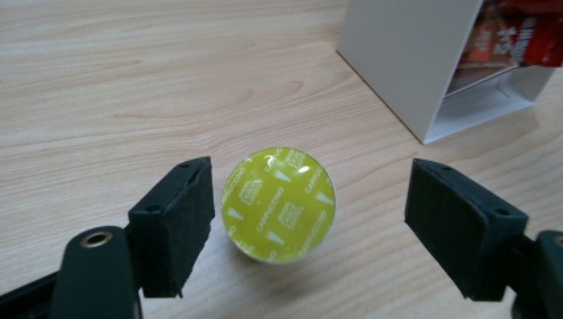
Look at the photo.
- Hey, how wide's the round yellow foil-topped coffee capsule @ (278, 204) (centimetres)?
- Roughly 5.0 cm
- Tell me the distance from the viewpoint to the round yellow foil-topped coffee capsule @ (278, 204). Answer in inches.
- Roughly 4.8 in
